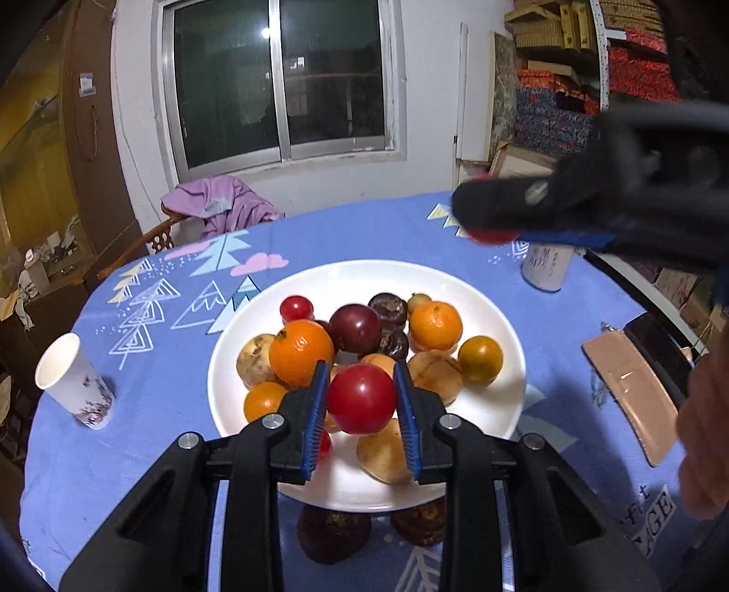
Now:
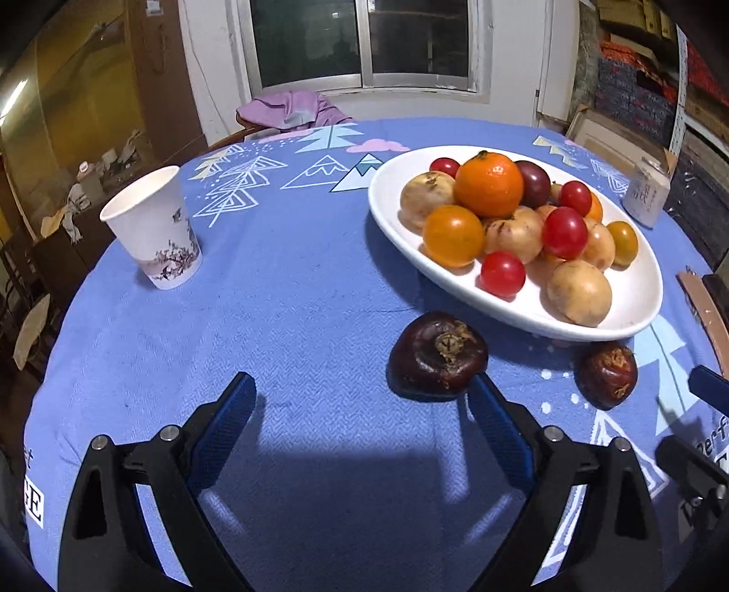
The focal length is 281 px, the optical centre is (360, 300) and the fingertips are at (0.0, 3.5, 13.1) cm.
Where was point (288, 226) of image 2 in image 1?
[172, 375]
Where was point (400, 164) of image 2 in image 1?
[256, 307]
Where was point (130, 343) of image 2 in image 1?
[78, 471]
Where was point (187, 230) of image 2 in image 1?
[97, 388]
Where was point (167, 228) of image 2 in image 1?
[82, 392]
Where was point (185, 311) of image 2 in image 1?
[108, 452]
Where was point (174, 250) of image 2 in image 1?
[92, 406]
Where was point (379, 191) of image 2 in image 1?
[222, 356]
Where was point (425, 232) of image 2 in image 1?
[245, 412]
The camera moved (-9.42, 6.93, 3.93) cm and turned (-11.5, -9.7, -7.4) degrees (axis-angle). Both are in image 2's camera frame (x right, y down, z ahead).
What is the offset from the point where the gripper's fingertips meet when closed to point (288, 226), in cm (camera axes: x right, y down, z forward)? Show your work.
Same point in image 1: (172, 375)
Lens distortion: too large to triangulate
Estimated depth ≈ 23.3 cm
Right of the camera ≈ -6.2 cm
Down from the camera ≈ -6.5 cm
Offset = (right, down, depth) - fingertips = (-6.2, -6.5, 23.3) - (0.0, 3.5, 13.1) = (-6.2, -10.0, 10.2) cm
If I closed now, would that point be between the fingertips? no
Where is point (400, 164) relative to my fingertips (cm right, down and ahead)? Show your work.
Same point in image 1: (256, 307)
Lens distortion: too large to triangulate
Estimated depth ≈ 23.1 cm
Right of the camera ≈ 3.6 cm
Down from the camera ≈ -12.3 cm
Offset = (right, down, depth) - fingertips = (3.6, -12.3, 23.1) - (0.0, 3.5, 13.1) = (3.6, -15.8, 10.0) cm
If I closed now, would that point be between the fingertips? no
